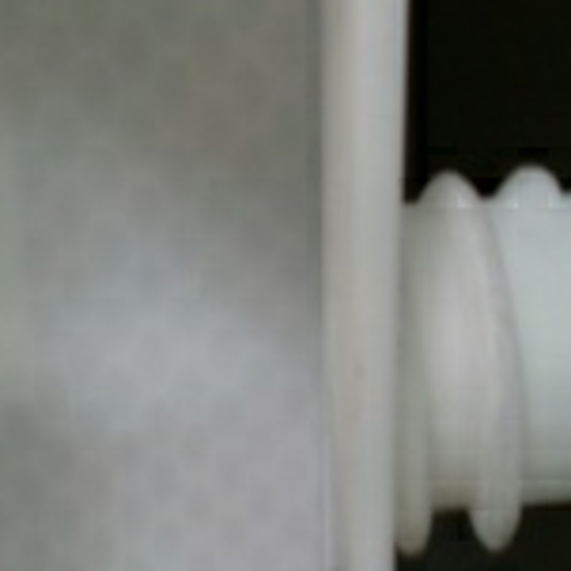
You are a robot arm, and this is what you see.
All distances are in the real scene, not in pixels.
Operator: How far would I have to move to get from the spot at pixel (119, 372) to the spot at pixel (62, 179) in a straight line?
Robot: 0.8 in.
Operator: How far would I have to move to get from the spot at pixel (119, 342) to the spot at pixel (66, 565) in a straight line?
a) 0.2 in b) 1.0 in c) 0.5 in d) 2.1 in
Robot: b)
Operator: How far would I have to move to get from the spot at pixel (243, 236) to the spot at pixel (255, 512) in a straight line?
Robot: 1.1 in.
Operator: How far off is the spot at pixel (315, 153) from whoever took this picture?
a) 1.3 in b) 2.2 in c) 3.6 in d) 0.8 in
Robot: c)
